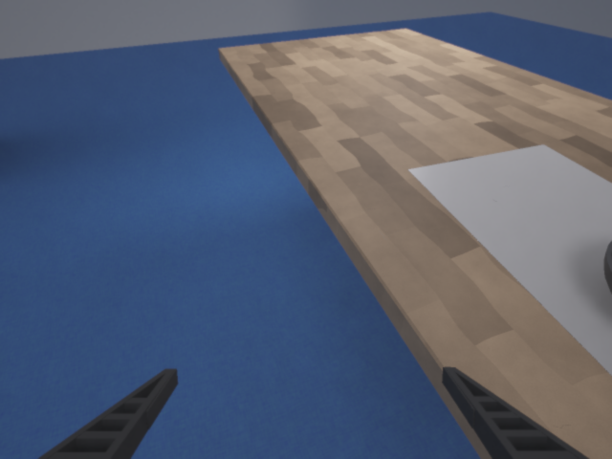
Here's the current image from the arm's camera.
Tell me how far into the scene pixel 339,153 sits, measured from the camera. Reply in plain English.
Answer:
Maybe 17.4 in.
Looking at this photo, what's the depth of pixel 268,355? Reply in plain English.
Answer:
Close to 37.4 in.
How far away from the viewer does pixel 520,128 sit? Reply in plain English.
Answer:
Its depth is about 19.4 in.
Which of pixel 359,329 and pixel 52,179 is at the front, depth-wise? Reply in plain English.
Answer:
Closer: pixel 359,329
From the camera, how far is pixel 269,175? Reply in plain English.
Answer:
Its depth is about 65.3 in.
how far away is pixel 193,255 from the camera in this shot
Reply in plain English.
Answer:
Estimated at 49.1 in.
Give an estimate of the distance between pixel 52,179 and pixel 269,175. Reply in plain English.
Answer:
I'd say 44.3 in.
